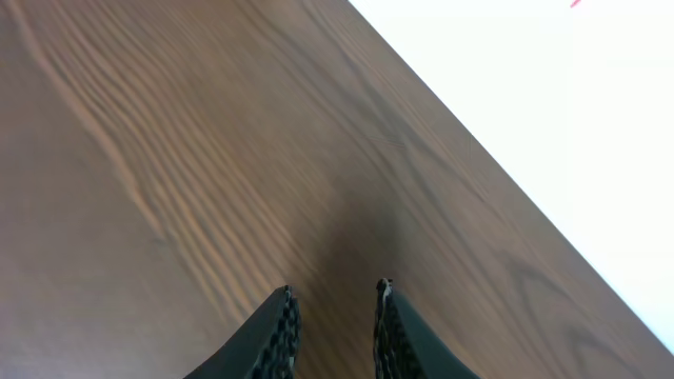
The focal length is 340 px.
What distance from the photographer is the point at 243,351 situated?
0.199ft

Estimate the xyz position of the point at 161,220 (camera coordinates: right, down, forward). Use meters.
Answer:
(-0.135, 0.023, 0.257)

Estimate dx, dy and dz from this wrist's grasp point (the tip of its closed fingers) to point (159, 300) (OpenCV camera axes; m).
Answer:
(-0.123, 0.042, 0.138)

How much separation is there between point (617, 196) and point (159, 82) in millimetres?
461

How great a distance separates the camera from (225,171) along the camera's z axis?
0.964ft

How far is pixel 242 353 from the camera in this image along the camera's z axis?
60 millimetres

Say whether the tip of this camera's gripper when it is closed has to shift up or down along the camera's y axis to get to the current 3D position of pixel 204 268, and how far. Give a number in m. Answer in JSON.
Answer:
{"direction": "down", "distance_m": 0.025}

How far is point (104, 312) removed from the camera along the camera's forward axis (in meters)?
0.219

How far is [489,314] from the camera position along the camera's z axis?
1.069 ft

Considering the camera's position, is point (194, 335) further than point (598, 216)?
No

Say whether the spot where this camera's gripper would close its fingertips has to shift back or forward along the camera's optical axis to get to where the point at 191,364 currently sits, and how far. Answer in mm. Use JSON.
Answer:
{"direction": "forward", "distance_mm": 128}

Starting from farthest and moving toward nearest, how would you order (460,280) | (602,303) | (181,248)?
(602,303) > (460,280) > (181,248)

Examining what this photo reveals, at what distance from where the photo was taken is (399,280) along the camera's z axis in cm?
30.8

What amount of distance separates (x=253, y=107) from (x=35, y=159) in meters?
0.172

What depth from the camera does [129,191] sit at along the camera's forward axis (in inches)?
10.14

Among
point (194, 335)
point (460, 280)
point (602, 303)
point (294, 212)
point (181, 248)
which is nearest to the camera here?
point (194, 335)

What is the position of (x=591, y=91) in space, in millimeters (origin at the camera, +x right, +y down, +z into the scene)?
(239, -94, 322)

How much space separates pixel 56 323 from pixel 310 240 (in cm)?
17.6

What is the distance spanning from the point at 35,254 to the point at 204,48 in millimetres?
231

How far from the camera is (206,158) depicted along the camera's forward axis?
293 millimetres

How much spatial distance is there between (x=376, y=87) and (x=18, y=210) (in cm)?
34.6

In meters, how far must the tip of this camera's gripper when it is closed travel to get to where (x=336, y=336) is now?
0.189

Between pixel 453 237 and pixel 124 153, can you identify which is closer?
pixel 124 153

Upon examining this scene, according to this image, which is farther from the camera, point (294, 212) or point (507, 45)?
point (507, 45)

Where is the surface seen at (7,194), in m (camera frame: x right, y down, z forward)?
(-0.224, 0.003, 0.228)

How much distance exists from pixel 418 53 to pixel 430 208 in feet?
0.675

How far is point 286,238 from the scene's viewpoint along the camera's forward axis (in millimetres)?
287
